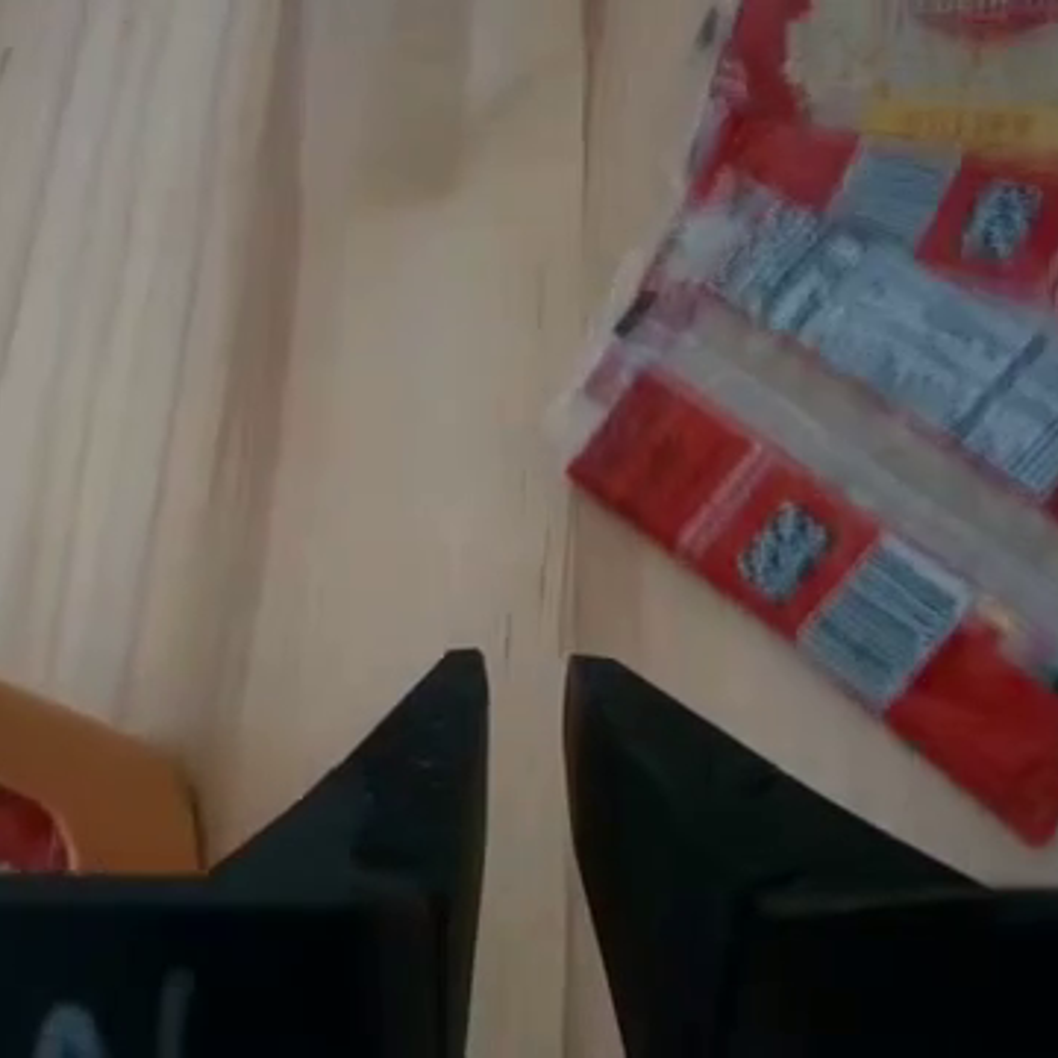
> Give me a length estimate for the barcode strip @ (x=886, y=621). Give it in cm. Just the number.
4
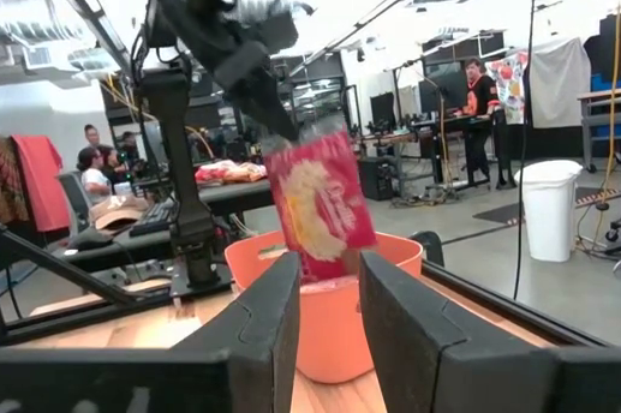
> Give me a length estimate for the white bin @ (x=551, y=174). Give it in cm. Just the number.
66
